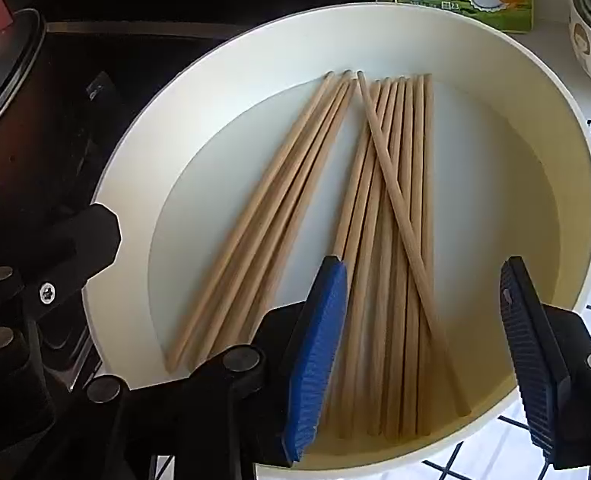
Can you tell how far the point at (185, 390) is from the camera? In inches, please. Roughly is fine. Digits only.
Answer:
3
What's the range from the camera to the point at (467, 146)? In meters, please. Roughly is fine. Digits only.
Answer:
0.25
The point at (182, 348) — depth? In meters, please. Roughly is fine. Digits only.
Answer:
0.23
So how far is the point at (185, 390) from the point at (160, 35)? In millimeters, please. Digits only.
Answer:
493
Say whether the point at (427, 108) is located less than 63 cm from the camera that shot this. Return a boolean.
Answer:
true
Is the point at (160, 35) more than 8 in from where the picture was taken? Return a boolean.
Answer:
true
